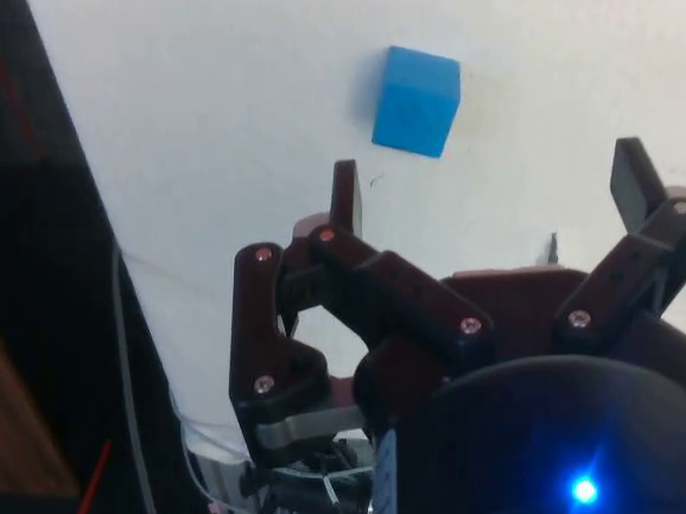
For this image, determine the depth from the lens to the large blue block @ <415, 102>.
About 457 millimetres
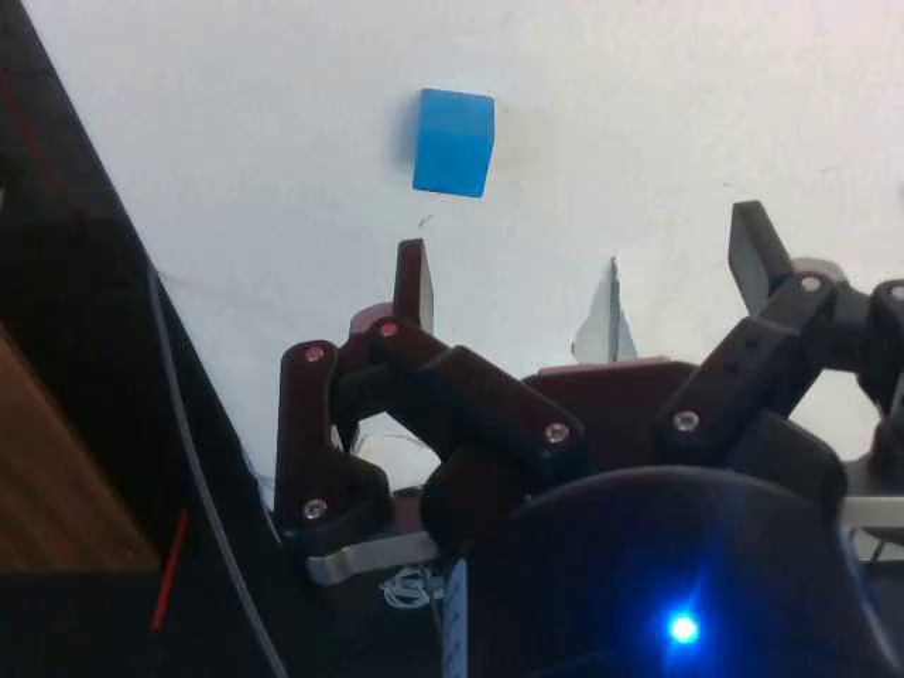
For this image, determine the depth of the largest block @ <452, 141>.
About 555 millimetres
